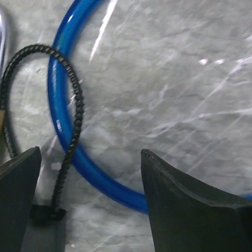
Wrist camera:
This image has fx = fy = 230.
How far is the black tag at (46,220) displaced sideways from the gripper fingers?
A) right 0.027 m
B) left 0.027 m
B
